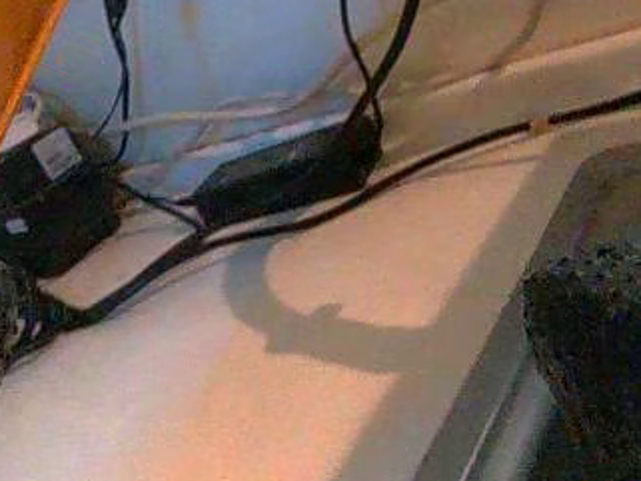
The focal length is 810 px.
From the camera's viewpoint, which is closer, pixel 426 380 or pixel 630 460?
pixel 630 460

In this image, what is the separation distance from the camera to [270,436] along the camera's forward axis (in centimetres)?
34.0

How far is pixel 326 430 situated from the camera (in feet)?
1.076

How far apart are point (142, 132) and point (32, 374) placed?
248 millimetres

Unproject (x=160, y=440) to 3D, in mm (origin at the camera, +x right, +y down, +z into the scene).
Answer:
(-76, 94, 373)

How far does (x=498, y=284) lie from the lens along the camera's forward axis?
37.1 centimetres

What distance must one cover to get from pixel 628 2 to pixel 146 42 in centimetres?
34.6

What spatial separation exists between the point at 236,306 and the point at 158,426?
9.9 centimetres

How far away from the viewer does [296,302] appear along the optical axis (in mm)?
435

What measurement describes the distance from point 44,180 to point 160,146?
0.102 metres

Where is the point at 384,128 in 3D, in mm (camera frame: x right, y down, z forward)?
(41, -75, 541)

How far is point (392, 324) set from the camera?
37.9cm

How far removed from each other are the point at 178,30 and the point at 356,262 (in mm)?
256

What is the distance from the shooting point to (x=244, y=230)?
54.4 cm

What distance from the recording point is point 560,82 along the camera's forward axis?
0.479m

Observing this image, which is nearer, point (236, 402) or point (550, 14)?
point (236, 402)

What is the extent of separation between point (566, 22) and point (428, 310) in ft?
0.665

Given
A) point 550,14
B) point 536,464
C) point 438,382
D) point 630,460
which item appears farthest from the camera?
point 550,14

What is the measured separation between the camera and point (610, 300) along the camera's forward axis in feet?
0.304

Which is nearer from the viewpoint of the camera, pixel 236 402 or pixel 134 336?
pixel 236 402

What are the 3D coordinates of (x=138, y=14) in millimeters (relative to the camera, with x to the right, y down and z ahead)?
(-141, -174, 599)

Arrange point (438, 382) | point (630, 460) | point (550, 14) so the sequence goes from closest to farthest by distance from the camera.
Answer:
1. point (630, 460)
2. point (438, 382)
3. point (550, 14)

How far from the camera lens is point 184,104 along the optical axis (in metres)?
0.634
